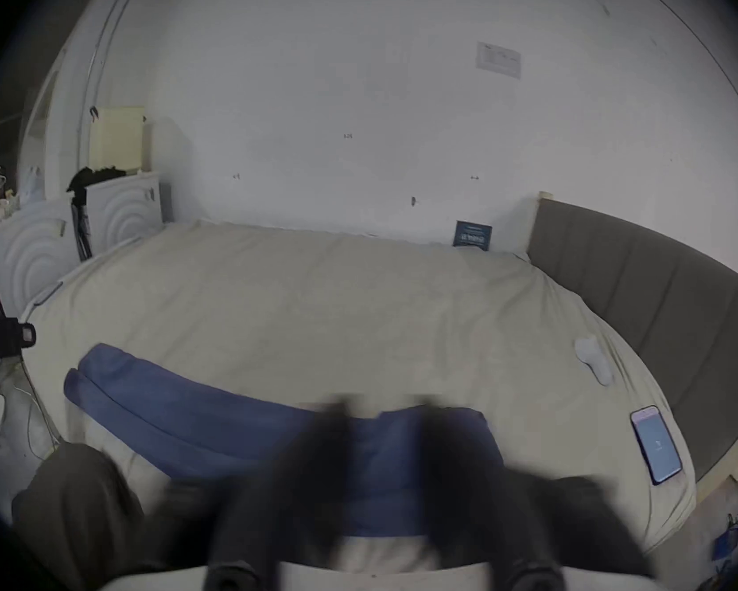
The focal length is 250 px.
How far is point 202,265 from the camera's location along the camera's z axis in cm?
67.2

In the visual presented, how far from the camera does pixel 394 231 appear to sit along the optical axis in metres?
1.190

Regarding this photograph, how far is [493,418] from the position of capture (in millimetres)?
301

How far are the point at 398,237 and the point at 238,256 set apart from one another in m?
0.742

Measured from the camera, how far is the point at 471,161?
985 millimetres

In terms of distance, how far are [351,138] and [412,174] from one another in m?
0.333

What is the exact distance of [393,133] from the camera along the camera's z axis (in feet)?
3.246

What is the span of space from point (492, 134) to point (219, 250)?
124.7 cm

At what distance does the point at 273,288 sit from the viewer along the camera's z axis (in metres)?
0.586

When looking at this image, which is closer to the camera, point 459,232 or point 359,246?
point 359,246

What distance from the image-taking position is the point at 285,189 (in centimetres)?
118.3

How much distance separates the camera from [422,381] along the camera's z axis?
36.4cm

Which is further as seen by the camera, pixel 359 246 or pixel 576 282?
pixel 359 246

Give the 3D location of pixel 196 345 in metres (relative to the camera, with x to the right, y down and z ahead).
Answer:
(-0.312, 0.091, 0.384)

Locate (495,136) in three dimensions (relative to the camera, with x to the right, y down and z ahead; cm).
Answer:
(57.4, -73.2, 90.8)

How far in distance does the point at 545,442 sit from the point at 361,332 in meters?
0.360

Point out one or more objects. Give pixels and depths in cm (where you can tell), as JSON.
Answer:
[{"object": "white sock", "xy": [593, 357], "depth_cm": 36.4}, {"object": "grey headboard", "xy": [650, 294]}, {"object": "phone", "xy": [655, 444]}, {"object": "shirt", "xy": [200, 415]}]

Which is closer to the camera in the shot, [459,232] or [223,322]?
[223,322]
